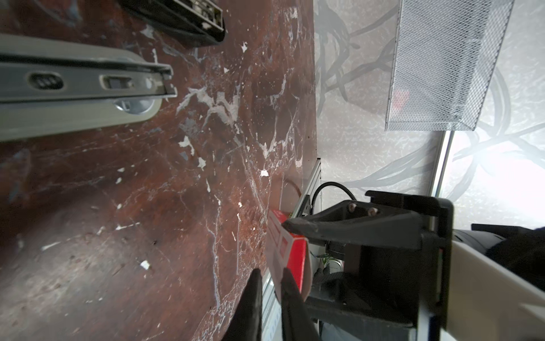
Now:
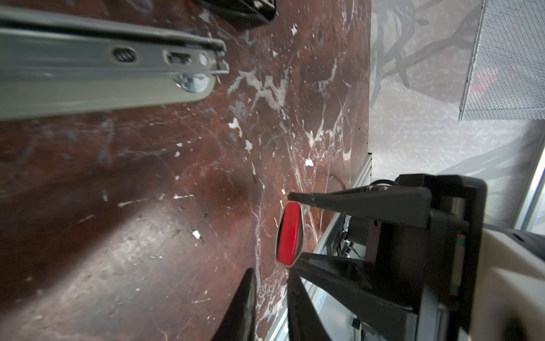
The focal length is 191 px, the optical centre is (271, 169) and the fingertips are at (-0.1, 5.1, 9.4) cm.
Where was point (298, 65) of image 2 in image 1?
[250, 80]
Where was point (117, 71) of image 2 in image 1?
[37, 100]
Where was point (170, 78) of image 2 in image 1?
[107, 100]
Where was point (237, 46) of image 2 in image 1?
[186, 63]
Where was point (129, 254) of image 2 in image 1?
[58, 304]
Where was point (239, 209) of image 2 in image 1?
[194, 229]
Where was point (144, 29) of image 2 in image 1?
[74, 53]
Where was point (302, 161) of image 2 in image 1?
[257, 173]
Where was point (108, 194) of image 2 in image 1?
[25, 239]
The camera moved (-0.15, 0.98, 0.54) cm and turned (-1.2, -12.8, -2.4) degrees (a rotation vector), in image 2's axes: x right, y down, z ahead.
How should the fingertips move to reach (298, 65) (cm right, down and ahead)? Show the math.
Match in image 1: (250, 80)
Lens distortion: small, but non-square pixels can throw off triangulation
Depth ≈ 23.5 cm
Right of the camera ≈ 3.3 cm
Down from the camera ≈ -12.0 cm
Offset = (right, down, depth) − fingertips = (3.3, -12.0, 23.5) − (-0.1, 5.1, 9.4) = (3.4, -17.1, 14.1) cm
Is that point where the fingertips would close? no
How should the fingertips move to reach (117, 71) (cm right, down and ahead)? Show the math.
Match in image 1: (37, 100)
Lens distortion: small
Corrected for the turn = (37, 100) rotated by (1.2, 12.8, 2.4) degrees = (123, 102)
Shift in y = 102 − 71 = 31 px
Pixels from centre = 102 − 169 = -67 px
Depth = (focal length × move down − pixels from centre × move ahead) ÷ shift = (191 × 0.98 − (-67) × 0.54) ÷ 31 = (187.18 − (-36.18)) ÷ 31 = 223.36 ÷ 31 = 7.2 cm
Right of the camera ≈ -5.8 cm
Down from the camera ≈ -3.5 cm
Offset = (right, down, depth) − fingertips = (-5.8, -3.5, 7.2) − (-0.1, 5.1, 9.4) = (-5.7, -8.6, -2.2) cm
Is that point where the fingertips would close? no
